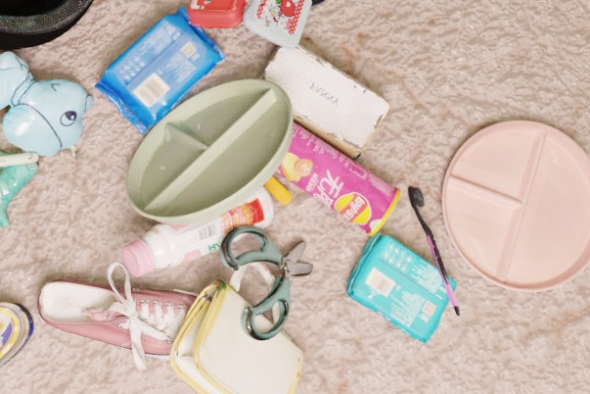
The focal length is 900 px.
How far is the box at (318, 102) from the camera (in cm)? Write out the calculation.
Opposite edges: (268, 63), (375, 132)
True size ≈ 16.7 cm
Size in the image = √((375 − 268)² + (132 − 63)²) = 127 px
Distance = focal length × true size ÷ size in the image = 900 × 16.7 ÷ 127 = 118.3 cm
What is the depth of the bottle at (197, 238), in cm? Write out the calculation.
Opposite edges: (122, 262), (273, 208)
True size ≈ 19.5 cm
Size in the image = √((273 − 122)² + (262 − 208)²) = 160 px
Distance = focal length × true size ÷ size in the image = 900 × 19.5 ÷ 160 = 109.7 cm
